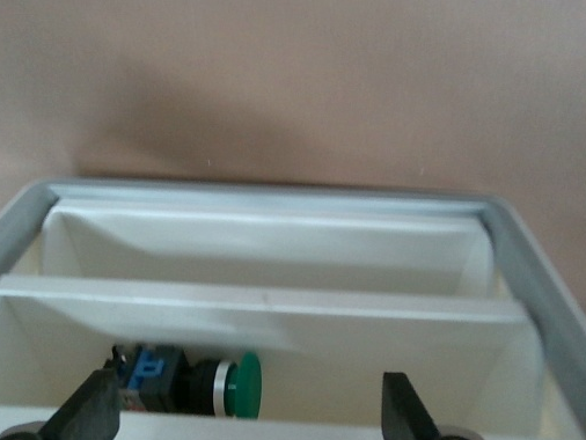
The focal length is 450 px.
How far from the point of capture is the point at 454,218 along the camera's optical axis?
26.2 cm

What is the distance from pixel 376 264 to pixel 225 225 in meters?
0.095

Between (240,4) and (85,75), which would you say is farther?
(85,75)

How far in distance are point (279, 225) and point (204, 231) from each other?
0.149ft

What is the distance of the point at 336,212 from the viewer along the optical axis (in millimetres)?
259

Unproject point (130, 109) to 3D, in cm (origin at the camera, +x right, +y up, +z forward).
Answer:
(-9.2, 6.2, 25.0)

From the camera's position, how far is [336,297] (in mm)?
209

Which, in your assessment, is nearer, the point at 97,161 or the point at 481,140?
the point at 481,140

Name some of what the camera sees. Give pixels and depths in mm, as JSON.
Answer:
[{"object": "green-capped button", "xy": [193, 382], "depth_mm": 218}]

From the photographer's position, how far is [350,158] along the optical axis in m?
0.260

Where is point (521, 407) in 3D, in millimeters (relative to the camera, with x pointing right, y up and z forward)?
(105, -86, 207)

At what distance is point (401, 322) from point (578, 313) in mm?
76

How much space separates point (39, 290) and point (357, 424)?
185 millimetres

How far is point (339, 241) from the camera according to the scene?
26.5cm

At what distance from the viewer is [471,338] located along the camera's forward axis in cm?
21.0

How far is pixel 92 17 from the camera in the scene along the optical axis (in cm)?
22.2

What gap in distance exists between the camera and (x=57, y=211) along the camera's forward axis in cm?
25.7

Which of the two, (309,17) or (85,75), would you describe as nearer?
(309,17)
